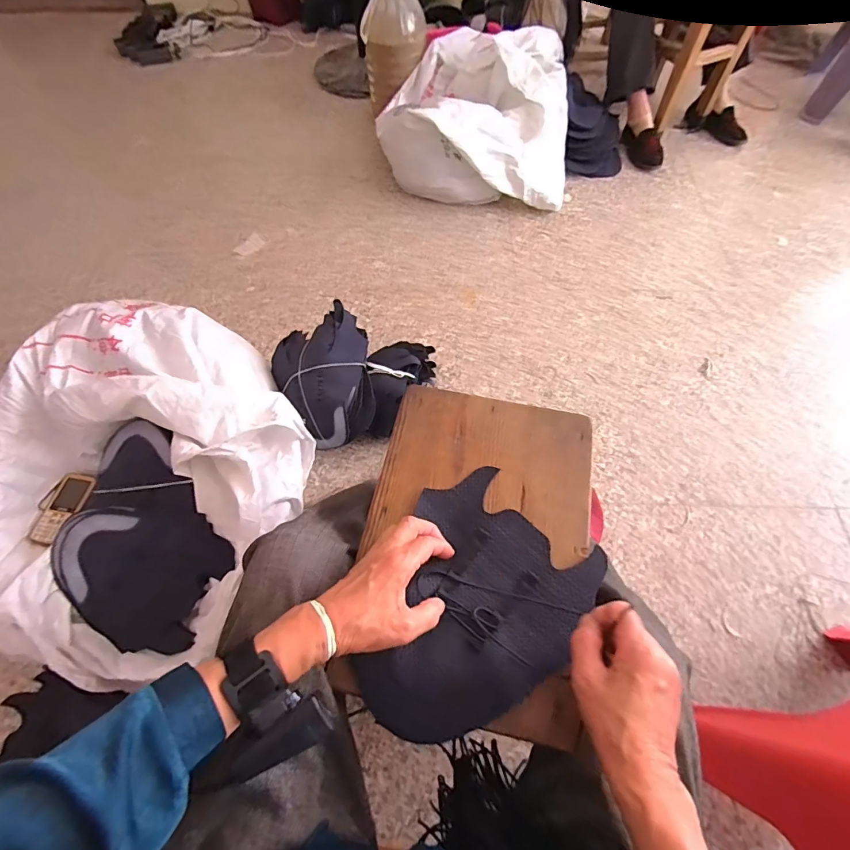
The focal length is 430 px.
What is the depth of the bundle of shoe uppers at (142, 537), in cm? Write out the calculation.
Opposite edges: (169, 431), (72, 608)
Actual span ≈ 33.3 cm
Span in pixels = √((169 − 72)² + (608 − 431)²) = 202 px
Depth = focal length × actual span / span in pixels = 430 × 33.3 / 202 = 70.9 cm
